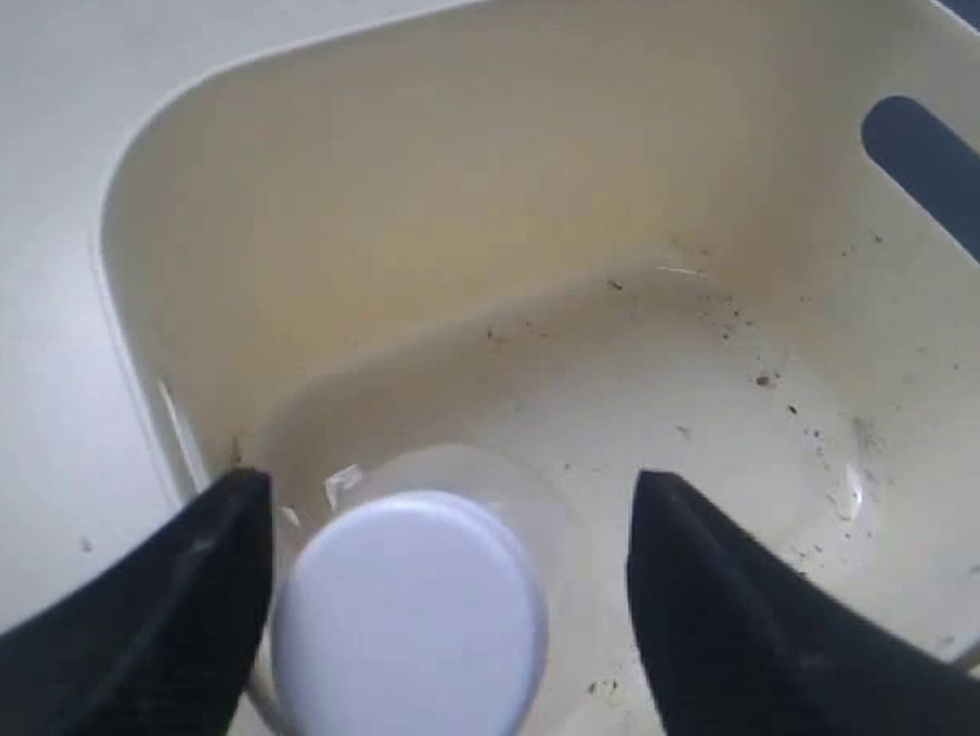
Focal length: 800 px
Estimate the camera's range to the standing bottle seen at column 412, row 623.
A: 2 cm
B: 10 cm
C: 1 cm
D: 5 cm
B

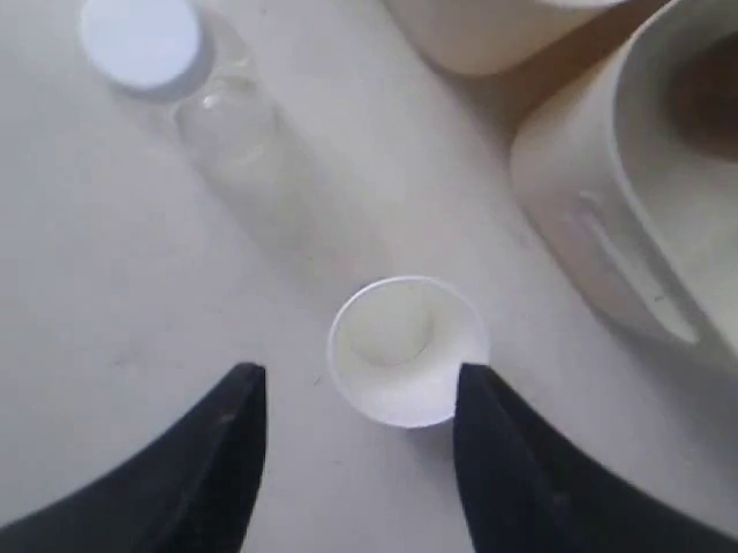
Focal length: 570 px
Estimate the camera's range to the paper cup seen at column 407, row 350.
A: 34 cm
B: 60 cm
A

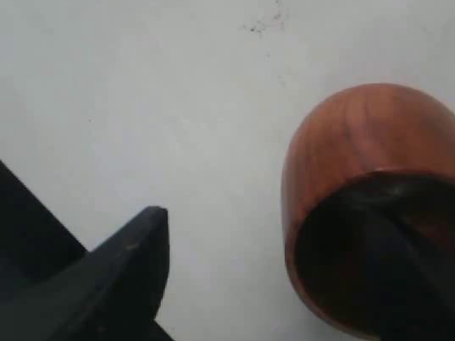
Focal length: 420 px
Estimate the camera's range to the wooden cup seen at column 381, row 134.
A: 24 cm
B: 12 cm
B

